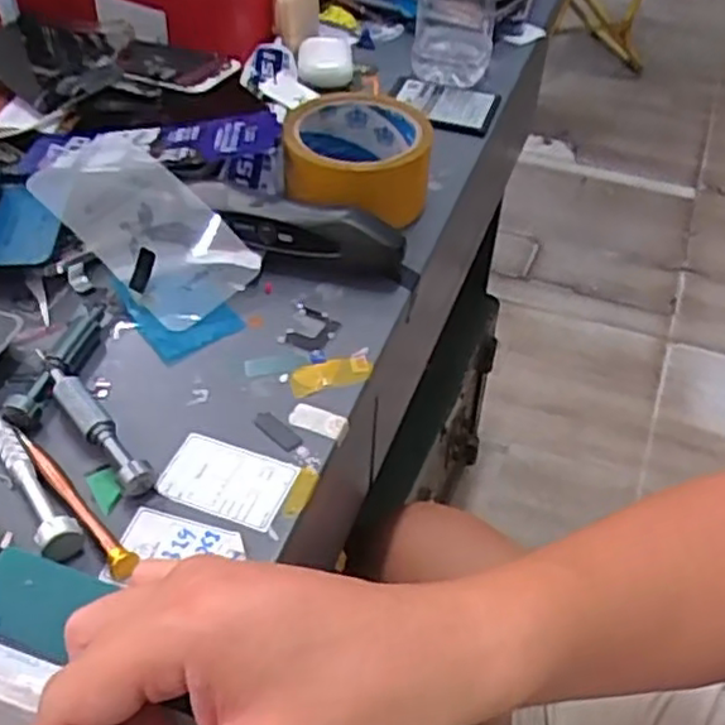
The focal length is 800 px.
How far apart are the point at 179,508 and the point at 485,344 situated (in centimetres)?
77.4

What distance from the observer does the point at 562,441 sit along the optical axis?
136.8cm

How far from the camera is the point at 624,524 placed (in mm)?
353

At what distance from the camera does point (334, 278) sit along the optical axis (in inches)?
19.11

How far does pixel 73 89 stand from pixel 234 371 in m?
0.280

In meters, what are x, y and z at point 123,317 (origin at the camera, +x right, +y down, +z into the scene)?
(-0.136, -0.025, 0.460)

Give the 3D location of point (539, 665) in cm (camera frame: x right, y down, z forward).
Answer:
(6.0, 10.3, 26.4)

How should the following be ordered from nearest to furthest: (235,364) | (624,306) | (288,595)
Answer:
(288,595)
(235,364)
(624,306)

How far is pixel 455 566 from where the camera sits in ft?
1.965

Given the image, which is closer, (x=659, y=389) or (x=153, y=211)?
(x=153, y=211)

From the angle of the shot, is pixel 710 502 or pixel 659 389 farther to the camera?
pixel 659 389

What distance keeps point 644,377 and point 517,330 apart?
25.3 centimetres

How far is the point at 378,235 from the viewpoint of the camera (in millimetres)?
470

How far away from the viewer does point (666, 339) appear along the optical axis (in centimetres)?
154.4

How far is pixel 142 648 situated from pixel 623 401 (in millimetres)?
1316

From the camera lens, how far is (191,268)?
474 millimetres

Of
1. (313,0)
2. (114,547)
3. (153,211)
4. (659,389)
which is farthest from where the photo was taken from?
(659,389)

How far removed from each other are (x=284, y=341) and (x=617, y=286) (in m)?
1.351

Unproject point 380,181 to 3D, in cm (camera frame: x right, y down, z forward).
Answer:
(1.1, -11.1, 50.3)

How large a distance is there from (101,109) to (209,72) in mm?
86

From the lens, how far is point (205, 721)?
228mm

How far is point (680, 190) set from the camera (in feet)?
6.205

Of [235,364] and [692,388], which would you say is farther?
[692,388]
